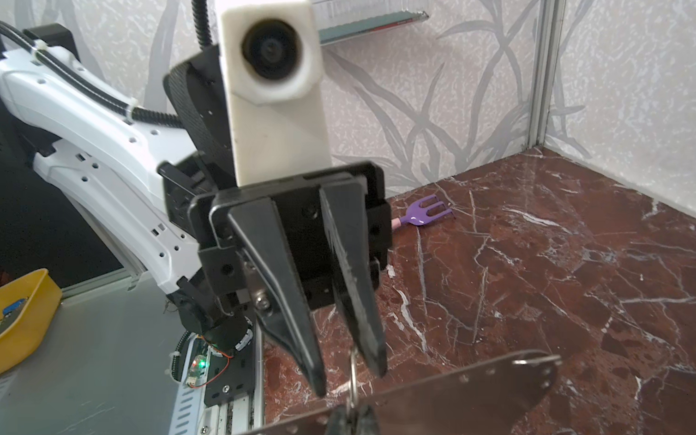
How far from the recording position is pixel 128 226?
365 mm

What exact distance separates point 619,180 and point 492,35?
0.376 metres

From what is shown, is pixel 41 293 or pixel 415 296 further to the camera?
pixel 41 293

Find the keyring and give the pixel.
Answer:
(354, 384)

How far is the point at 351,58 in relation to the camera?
65.7cm

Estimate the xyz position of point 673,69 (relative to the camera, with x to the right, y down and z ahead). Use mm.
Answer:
(519, -219, 513)

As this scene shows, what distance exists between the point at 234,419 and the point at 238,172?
1.228ft

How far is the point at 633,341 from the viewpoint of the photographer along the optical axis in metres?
0.365

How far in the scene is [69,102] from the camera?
10.93 inches

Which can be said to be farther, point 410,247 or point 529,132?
point 529,132

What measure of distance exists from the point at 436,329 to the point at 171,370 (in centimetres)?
41.6

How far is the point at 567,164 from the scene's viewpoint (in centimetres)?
68.4

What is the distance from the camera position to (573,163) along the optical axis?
681 millimetres

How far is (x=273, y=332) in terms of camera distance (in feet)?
0.458

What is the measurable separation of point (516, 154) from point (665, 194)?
0.280 m

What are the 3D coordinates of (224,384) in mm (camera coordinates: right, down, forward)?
(-177, 226, 434)

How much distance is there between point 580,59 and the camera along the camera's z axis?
0.660m

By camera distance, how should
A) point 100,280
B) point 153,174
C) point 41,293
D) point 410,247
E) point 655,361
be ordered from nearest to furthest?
1. point 153,174
2. point 655,361
3. point 410,247
4. point 41,293
5. point 100,280
